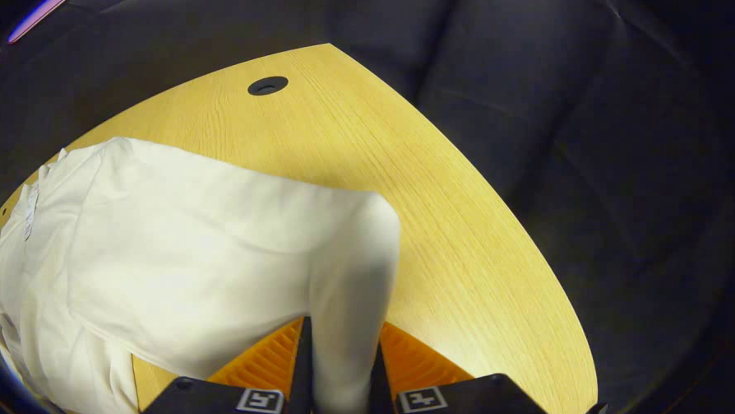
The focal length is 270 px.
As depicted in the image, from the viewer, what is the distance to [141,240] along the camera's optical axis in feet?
0.501

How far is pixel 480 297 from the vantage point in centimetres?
15.5

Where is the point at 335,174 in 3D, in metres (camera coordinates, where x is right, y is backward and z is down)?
(-0.026, -0.211, -0.030)

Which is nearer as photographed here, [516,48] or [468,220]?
[468,220]

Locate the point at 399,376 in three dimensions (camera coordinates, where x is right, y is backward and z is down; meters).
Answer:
(0.015, -0.080, 0.072)

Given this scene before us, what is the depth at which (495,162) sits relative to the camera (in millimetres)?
464

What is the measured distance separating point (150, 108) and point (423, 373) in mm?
488

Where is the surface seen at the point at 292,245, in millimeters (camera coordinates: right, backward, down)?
(-48, -162, 28)

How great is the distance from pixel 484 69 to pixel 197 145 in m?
0.430

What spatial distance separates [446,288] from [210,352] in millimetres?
155

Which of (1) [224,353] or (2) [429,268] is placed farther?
(2) [429,268]

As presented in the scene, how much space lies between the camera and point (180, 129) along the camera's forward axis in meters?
0.248

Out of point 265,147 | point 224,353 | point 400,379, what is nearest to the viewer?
point 400,379

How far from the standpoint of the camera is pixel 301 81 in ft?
0.986

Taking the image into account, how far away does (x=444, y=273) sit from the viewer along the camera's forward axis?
0.542ft

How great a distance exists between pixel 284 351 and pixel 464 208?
0.164m

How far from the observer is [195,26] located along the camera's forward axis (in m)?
0.236

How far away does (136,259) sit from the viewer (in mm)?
142

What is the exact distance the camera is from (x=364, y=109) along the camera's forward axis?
0.862 ft

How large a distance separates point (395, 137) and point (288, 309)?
0.617 feet

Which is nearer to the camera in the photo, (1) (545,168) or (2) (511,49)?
(2) (511,49)

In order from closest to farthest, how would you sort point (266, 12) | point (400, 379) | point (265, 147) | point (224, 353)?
point (400, 379) < point (224, 353) < point (265, 147) < point (266, 12)

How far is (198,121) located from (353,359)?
0.319 m
